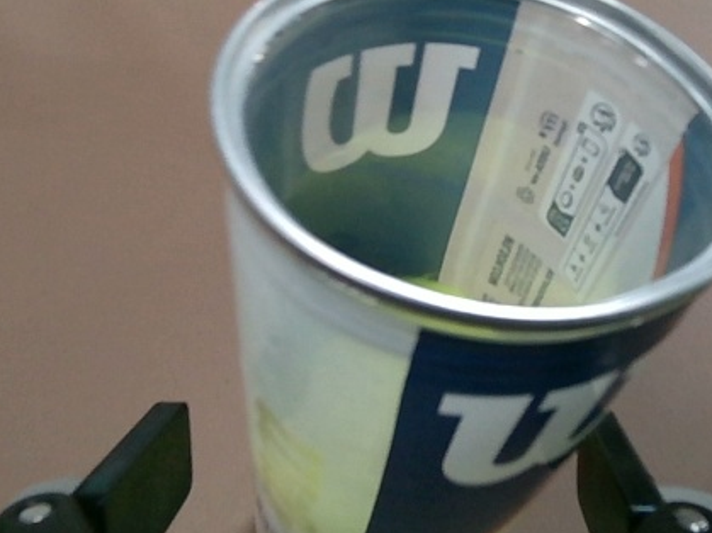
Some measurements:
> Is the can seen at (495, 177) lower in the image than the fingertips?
No.
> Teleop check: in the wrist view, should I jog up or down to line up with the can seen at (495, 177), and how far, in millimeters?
Up: 67 millimetres.
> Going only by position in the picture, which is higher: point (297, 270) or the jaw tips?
Point (297, 270).
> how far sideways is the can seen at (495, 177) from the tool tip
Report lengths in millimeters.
Right: 27 millimetres.
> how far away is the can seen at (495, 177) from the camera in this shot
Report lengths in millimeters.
160 millimetres.
